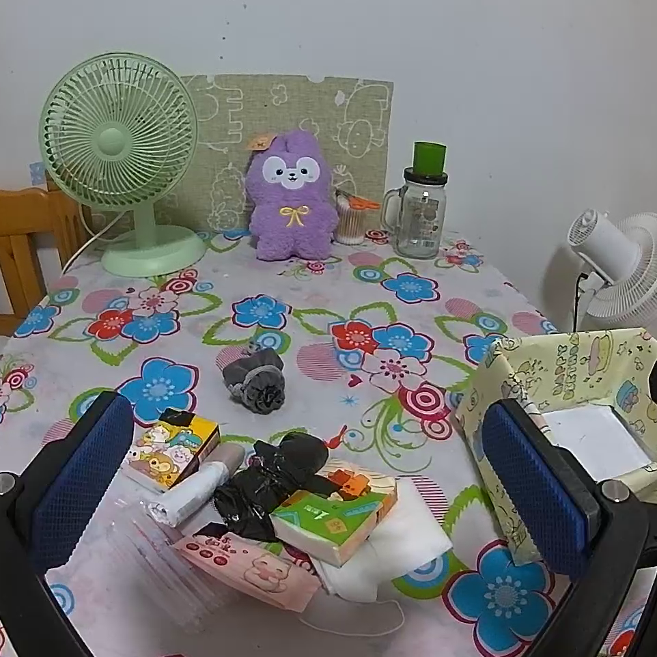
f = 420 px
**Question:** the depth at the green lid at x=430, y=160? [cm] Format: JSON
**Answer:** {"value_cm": 62.4}

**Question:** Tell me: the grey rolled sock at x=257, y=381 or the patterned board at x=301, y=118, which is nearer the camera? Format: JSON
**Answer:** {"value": "grey rolled sock"}

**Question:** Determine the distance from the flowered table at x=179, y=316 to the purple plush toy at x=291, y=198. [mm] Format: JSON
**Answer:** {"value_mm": 257}

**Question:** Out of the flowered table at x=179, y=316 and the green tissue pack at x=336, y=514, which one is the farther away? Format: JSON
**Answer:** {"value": "flowered table"}

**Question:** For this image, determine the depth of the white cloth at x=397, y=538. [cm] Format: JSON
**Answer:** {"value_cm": 22.9}

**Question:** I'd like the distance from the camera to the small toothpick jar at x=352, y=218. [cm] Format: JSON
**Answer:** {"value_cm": 70.8}

